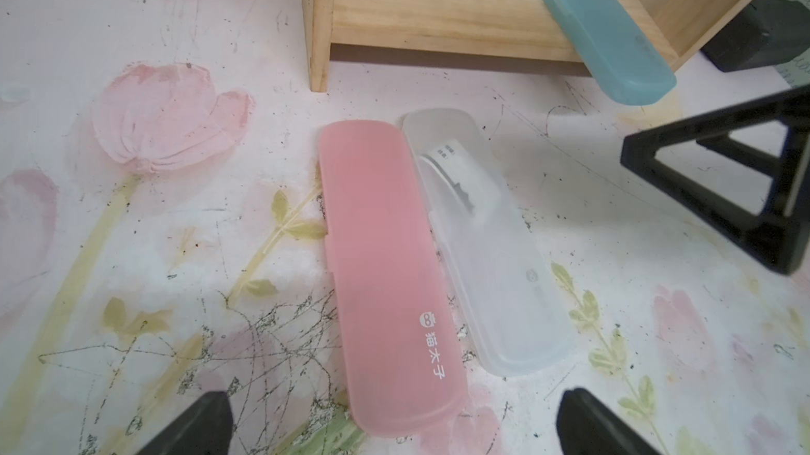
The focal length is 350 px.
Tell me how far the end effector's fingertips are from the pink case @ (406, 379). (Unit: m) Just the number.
0.122
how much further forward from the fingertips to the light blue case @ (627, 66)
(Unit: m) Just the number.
0.268
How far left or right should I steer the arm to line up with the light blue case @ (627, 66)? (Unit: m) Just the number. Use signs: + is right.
0.207
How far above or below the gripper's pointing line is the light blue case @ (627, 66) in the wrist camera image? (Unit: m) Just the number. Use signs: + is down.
-0.057
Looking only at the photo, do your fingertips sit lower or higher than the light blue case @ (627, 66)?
lower
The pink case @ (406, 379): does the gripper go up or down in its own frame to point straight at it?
down
